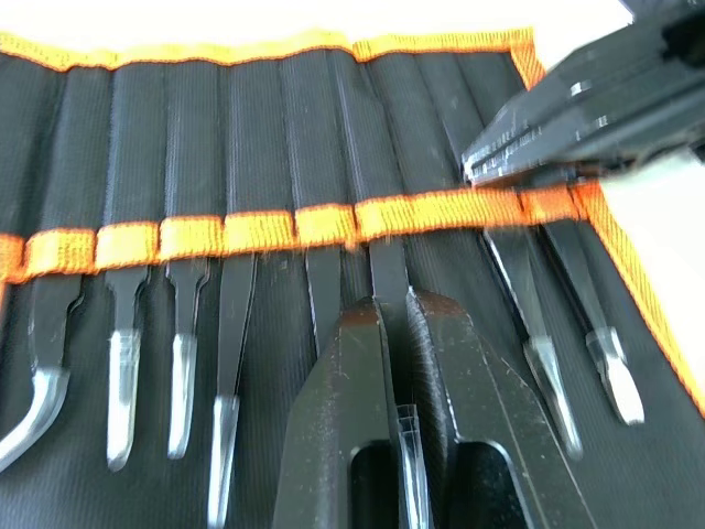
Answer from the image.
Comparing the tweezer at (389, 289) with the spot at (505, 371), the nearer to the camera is the spot at (505, 371).
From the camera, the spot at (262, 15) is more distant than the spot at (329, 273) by 3 centimetres.
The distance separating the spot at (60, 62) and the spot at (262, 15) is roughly 6 centimetres.
